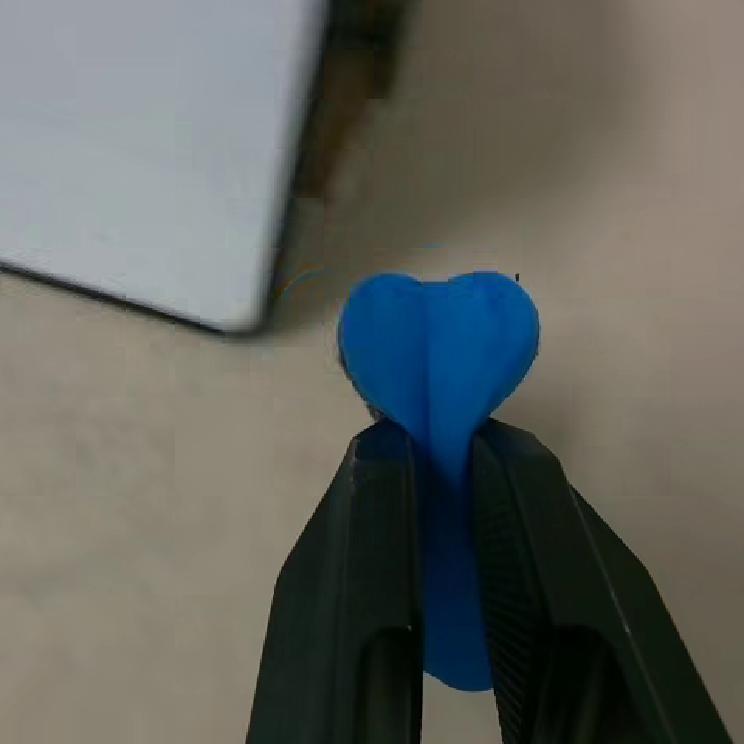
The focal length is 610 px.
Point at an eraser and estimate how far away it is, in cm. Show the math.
Pixel: (439, 349)
Edges: (437, 282), (437, 678)
Span in pixels = 678 − 282 = 396 px
True span ≈ 6.2 cm
Depth = focal length × true span / span in pixels = 610 × 6.2 / 396 = 9.6 cm
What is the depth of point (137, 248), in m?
0.154
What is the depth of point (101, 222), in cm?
15.1
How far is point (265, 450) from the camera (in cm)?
15.9
